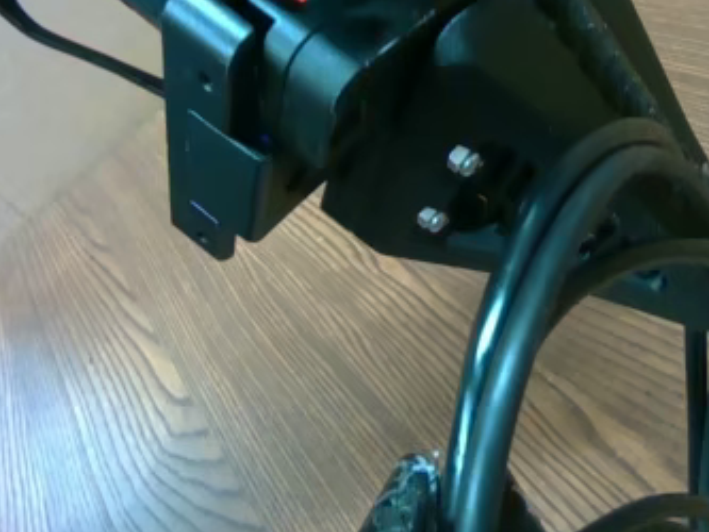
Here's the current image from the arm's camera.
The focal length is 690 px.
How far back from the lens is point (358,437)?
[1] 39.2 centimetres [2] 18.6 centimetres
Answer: [1] 39.2 centimetres
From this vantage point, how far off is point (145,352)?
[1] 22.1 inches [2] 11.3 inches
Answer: [1] 22.1 inches
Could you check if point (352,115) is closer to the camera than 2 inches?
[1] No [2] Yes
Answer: [1] No
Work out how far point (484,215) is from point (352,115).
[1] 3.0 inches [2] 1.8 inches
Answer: [2] 1.8 inches
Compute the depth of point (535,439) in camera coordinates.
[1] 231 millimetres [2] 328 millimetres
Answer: [2] 328 millimetres
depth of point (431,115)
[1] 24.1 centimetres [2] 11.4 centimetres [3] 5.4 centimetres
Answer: [2] 11.4 centimetres
